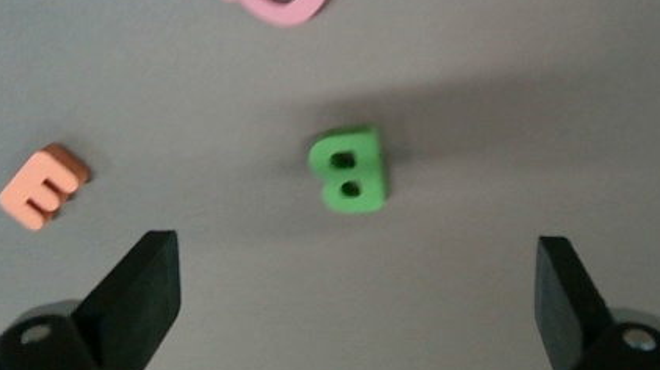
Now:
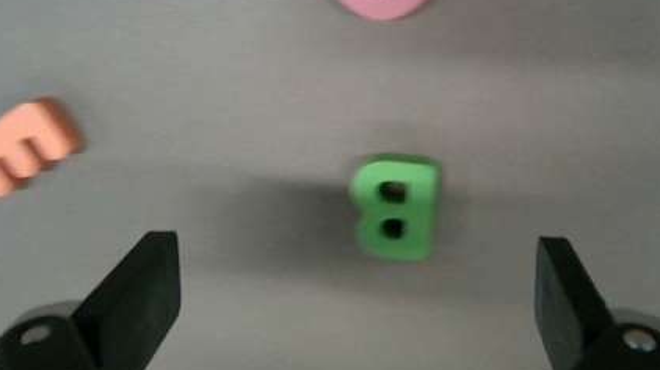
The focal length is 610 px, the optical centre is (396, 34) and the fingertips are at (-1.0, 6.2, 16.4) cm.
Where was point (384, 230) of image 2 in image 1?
[344, 191]
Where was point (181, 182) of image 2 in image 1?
[175, 187]
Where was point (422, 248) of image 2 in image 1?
[379, 200]
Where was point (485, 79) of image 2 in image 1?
[396, 52]
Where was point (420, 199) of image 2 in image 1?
[368, 161]
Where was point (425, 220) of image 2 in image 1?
[376, 177]
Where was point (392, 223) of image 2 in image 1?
[349, 185]
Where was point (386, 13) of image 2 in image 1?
[295, 18]
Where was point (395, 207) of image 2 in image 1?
[349, 172]
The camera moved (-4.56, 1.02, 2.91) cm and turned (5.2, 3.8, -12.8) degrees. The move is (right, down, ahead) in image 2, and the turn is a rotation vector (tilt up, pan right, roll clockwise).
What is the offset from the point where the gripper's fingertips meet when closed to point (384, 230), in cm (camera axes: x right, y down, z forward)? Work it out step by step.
In image 1: (344, 191)
Lens distortion: small
Without the rotation = (344, 191) rotated by (-5.2, -3.8, 12.8) degrees = (260, 232)
Disparity in x = 260 - 384 = -124 px
Pixels from centre = 260 - 396 = -136 px
Depth = (focal length × move right - pixels from centre × move ahead) / disparity = (610 × (-4.56) - (-136) × 2.91) / (-124) = (-2781.6 - (-395.76)) / (-124) = -2385.84 / (-124) = 19.2 cm
Right of the camera = (x - centre x) × depth / focal length = (384 - 396) × 19.2 / 610 = -0.4 cm
Down from the camera = (y - centre y) × depth / focal length = (230 - 34) × 19.2 / 610 = 6.2 cm
From the fingertips = (right, down, depth) - fingertips = (-0.4, 6.2, 19.2) - (-1.0, 6.2, 16.4) = (0.6, 0.0, 2.8) cm
Would closing now pinch that exact spot? no
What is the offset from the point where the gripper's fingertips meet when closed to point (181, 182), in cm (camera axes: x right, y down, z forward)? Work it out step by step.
In image 1: (175, 187)
Lens distortion: small
Without the rotation = (175, 187) rotated by (-5.2, -3.8, 12.8) degrees = (86, 191)
Disparity in x = 86 - 181 = -95 px
Pixels from centre = 86 - 396 = -310 px
Depth = (focal length × move right - pixels from centre × move ahead) / disparity = (610 × (-4.56) - (-310) × 2.91) / (-95) = (-2781.6 - (-902.1)) / (-95) = -1879.5 / (-95) = 19.8 cm
Right of the camera = (x - centre x) × depth / focal length = (181 - 396) × 19.8 / 610 = -7.0 cm
Down from the camera = (y - centre y) × depth / focal length = (182 - 34) × 19.8 / 610 = 4.8 cm
From the fingertips = (right, down, depth) - fingertips = (-7.0, 4.8, 19.8) - (-1.0, 6.2, 16.4) = (-6.0, -1.4, 3.4) cm
Would closing now pinch that exact spot? no
